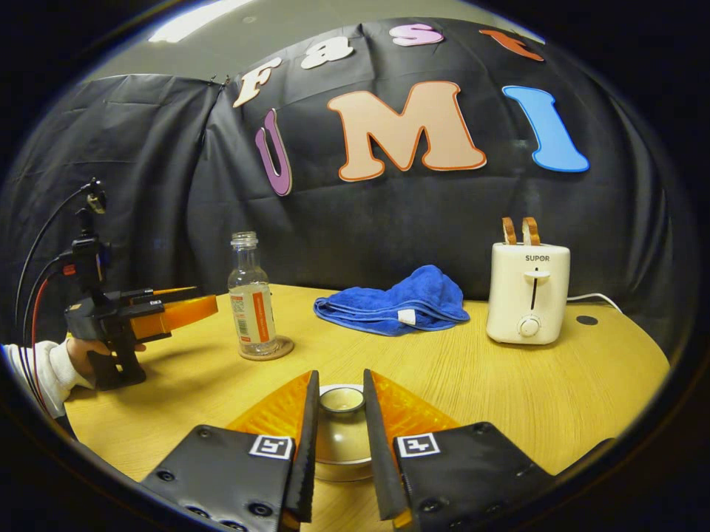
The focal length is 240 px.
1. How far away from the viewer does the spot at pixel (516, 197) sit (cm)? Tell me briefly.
I'd estimate 45.6 cm.
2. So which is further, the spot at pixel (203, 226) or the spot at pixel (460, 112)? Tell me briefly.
Looks like the spot at pixel (203, 226).
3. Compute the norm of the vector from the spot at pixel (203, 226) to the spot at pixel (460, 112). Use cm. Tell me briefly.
approx 108.3 cm
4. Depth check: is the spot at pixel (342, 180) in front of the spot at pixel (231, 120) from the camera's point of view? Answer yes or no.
yes
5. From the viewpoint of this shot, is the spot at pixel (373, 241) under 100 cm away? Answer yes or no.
yes
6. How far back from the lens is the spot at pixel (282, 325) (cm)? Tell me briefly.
Roughly 46.7 cm.
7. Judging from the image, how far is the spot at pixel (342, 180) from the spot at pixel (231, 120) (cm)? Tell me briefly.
My estimate is 66.1 cm.
